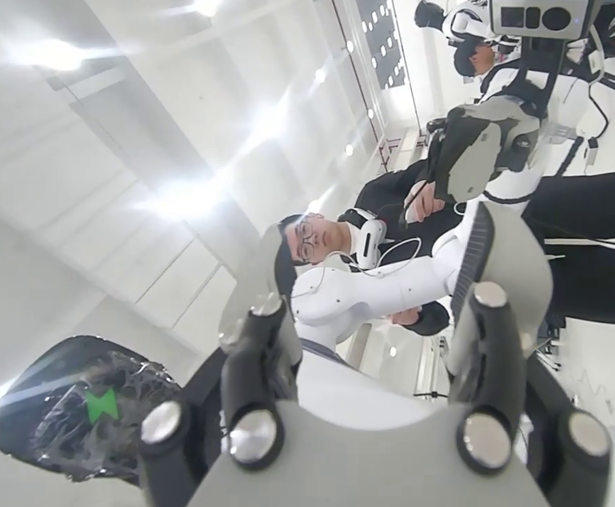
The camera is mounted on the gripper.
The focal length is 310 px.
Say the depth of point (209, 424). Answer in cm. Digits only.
8.3
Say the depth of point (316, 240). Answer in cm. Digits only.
104.9
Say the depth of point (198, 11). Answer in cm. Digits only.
428.8
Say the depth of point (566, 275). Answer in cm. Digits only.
62.7
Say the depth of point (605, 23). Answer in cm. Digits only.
143.3
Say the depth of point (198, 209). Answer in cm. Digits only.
471.0
